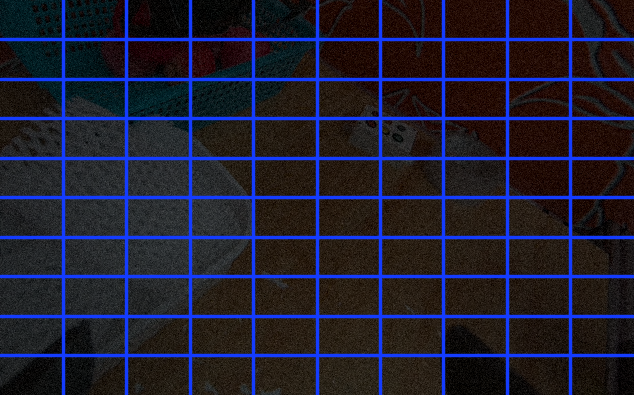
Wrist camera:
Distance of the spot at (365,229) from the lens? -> 43.0 centimetres from the camera.
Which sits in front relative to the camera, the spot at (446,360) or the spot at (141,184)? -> the spot at (446,360)
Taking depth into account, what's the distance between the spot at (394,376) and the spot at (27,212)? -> Just about 31.0 centimetres.
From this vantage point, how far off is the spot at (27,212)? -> Its depth is about 19.3 centimetres.
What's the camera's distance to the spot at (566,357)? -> 41.7 centimetres.
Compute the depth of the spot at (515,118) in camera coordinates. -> It's 60.2 centimetres away.
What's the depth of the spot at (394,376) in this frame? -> Approximately 34.0 centimetres.
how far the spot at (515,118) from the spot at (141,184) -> It's about 58.4 centimetres.
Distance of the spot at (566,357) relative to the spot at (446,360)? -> roughly 39.1 centimetres
